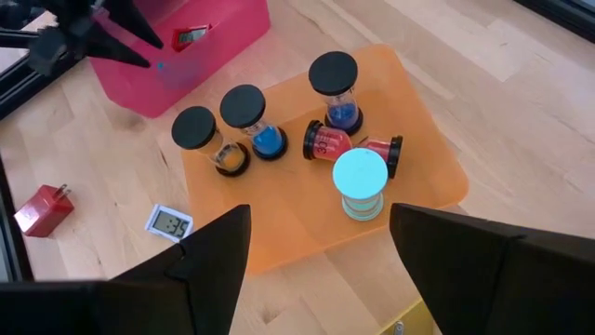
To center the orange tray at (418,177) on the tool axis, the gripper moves 4.9 inches right and 2.8 inches down.
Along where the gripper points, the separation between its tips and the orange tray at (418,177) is 8.2 inches.
